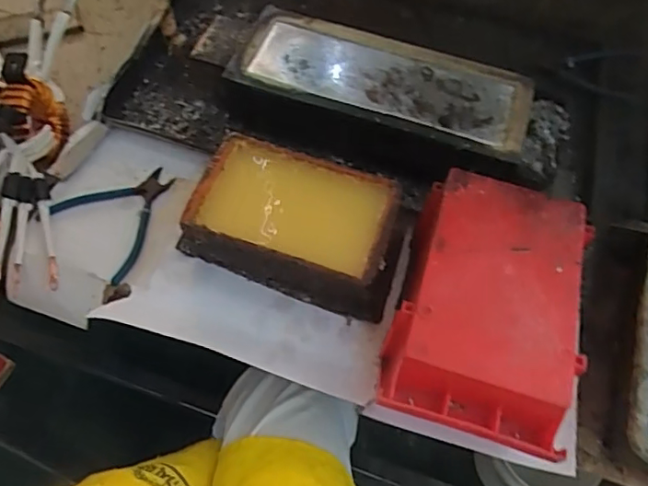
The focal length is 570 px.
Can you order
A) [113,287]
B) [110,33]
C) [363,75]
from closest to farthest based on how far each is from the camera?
[113,287] < [363,75] < [110,33]

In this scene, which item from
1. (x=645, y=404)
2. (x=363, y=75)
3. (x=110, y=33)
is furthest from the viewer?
(x=110, y=33)

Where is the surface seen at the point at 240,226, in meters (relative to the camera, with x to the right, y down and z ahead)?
(-0.098, -0.019, 0.670)

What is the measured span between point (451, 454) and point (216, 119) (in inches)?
36.81

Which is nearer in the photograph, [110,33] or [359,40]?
[359,40]

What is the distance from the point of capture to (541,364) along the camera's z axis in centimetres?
46.0

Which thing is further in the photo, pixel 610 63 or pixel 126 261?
pixel 610 63

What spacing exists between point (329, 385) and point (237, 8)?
0.585 metres

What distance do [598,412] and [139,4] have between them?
80.5cm

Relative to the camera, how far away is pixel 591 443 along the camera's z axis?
55.8 centimetres

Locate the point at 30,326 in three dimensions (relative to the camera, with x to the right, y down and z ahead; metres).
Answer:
(-0.597, 0.170, 1.154)

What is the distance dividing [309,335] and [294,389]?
6.7cm

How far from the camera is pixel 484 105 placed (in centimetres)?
66.4

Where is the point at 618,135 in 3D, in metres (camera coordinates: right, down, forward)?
(0.381, -0.139, 0.734)

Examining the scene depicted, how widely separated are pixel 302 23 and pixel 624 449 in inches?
23.42

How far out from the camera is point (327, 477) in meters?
0.530

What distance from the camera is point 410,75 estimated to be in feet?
2.230

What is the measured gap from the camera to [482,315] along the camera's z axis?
1.576 feet

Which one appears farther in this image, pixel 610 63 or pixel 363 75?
pixel 610 63

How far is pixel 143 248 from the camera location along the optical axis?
2.028 feet

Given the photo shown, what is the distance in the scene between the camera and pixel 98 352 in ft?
3.827

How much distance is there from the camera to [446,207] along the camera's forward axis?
1.773ft

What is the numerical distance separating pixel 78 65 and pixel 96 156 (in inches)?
7.74
